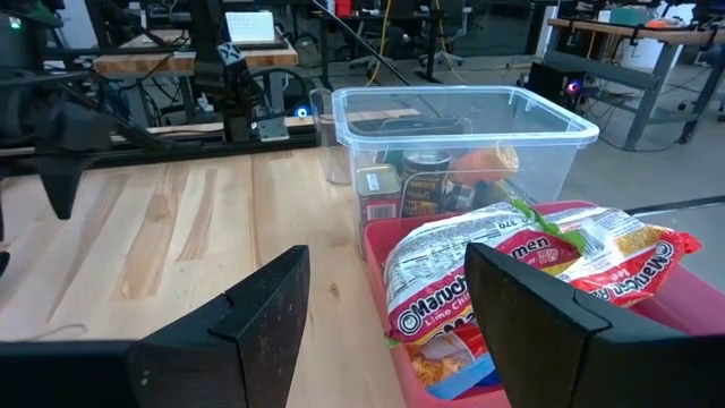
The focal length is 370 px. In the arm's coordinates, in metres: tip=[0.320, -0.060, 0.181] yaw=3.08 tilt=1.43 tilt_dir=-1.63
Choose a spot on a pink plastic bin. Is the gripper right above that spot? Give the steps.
Pink plastic bin: at (685, 306)
Where the gripper would land: below the image
Offset right in the image ≈ 0.267 m
Offset up in the image ≈ 0.152 m
Image right, in the arm's axes = (cos(yaw), sin(yaw)) = (cos(3.08), sin(3.08)) = (-0.998, 0.062)
Image up, in the arm's axes = (-sin(yaw), cos(yaw)) = (-0.062, -0.998)
Move = offset right * image right + offset up * image up = 0.267 * (-0.998, 0.062) + 0.152 * (-0.062, -0.998) = (-0.276, -0.135) m
Target = tip + move = (0.320, -0.060) + (-0.276, -0.135) = (0.044, -0.195) m
Length of the move = sqrt((-0.276)^2 + (-0.135)^2) = 0.307 m
Lined up (within 0.02 m)? 0.307 >= 0.02, so no
